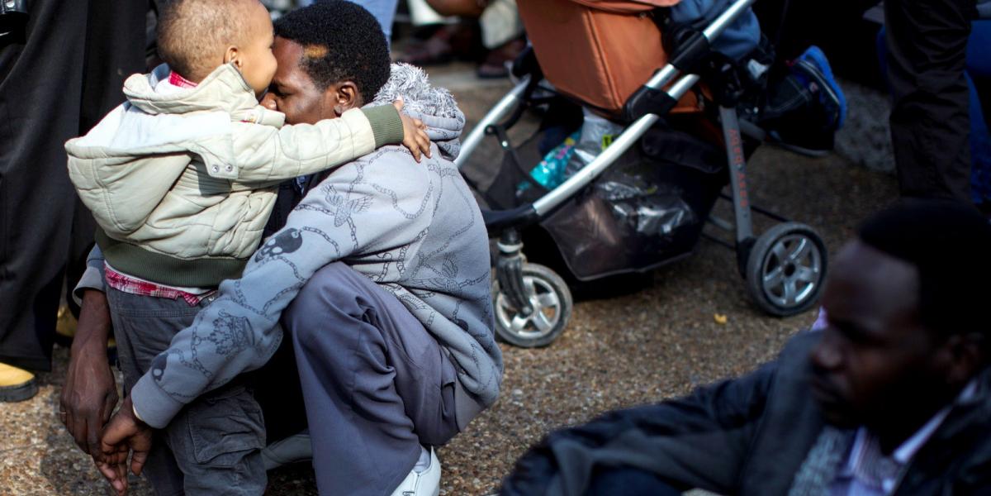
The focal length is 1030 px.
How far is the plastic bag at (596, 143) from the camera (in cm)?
369.5
